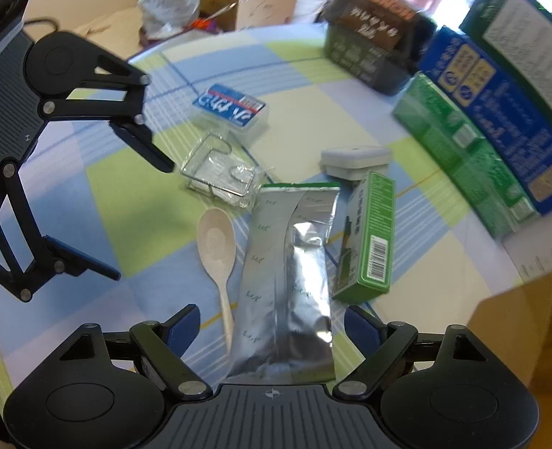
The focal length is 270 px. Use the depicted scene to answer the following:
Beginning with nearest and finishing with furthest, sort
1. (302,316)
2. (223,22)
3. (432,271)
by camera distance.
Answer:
(302,316) → (432,271) → (223,22)

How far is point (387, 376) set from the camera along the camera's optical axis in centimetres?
5.9

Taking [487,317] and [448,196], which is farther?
[448,196]

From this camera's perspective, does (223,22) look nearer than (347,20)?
No

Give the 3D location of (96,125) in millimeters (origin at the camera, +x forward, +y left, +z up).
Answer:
(293, 240, 139)

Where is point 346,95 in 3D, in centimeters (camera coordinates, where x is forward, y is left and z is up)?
(40.8, -11.7, 21.6)

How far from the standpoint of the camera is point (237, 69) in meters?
0.388

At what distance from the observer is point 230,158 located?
0.289 meters

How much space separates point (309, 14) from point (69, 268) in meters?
1.566

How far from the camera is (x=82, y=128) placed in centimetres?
28.7

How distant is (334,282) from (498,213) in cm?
29.7

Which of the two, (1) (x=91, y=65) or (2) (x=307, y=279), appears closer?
(1) (x=91, y=65)

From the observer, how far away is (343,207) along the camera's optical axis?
12.03 inches

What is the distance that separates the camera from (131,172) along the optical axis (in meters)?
0.272

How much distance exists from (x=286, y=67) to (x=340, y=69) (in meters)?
0.111

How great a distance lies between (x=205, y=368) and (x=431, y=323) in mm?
247

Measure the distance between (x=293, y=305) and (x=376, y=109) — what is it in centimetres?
37.0

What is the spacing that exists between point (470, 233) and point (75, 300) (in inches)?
19.79

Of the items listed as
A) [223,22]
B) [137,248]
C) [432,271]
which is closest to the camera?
[137,248]

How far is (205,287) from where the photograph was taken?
0.773 ft

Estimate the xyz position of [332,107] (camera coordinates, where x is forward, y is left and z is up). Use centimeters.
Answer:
(38.6, -8.6, 18.0)

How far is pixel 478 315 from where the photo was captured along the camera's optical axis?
26.2cm

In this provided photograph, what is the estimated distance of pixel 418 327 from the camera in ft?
0.845
